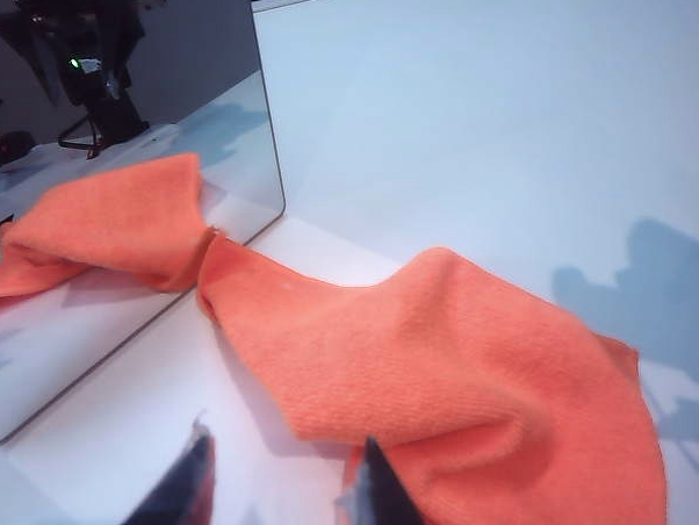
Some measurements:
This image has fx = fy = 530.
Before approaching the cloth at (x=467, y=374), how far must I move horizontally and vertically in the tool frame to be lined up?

2.7 inches to the right, 3.5 inches down

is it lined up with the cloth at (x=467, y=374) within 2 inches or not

No

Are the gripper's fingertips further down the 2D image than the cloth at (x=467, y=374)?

Yes

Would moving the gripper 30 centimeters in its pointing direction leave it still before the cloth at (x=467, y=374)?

No

